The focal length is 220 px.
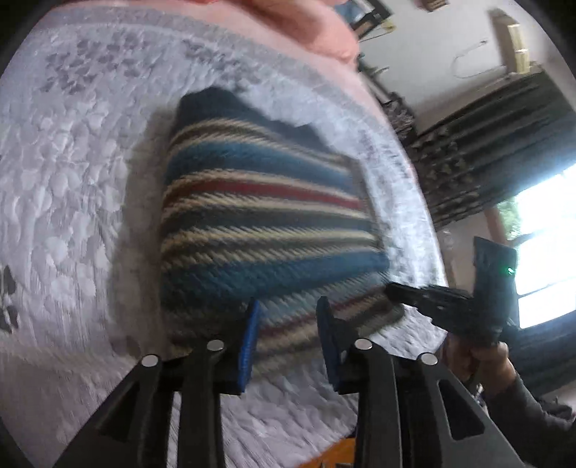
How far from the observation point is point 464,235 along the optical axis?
181.1 centimetres

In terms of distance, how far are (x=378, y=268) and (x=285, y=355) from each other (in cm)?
16.5

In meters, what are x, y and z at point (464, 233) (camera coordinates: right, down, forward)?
(1.865, -0.036, 1.816)

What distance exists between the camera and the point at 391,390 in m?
0.054

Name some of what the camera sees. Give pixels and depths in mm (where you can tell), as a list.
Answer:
- pink pillow (306, 27)
- striped knit sweater (259, 224): 168 mm
- grey quilted bedspread (71, 179)

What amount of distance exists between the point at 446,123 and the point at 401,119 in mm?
644

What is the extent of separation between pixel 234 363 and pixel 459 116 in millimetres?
2982

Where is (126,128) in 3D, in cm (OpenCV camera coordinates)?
(-16.2, -10.9, 16.1)

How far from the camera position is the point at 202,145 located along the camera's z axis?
0.161 m

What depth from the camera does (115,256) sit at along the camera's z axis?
13.2 centimetres

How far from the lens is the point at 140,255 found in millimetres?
145

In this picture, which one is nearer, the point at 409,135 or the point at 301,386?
the point at 301,386

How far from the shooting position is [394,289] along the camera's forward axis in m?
0.246

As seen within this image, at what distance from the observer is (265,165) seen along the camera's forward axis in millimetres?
195

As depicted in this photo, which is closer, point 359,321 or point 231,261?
point 231,261

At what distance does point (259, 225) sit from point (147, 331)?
4.75 inches

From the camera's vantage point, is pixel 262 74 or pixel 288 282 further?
pixel 262 74

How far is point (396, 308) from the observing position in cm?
25.4
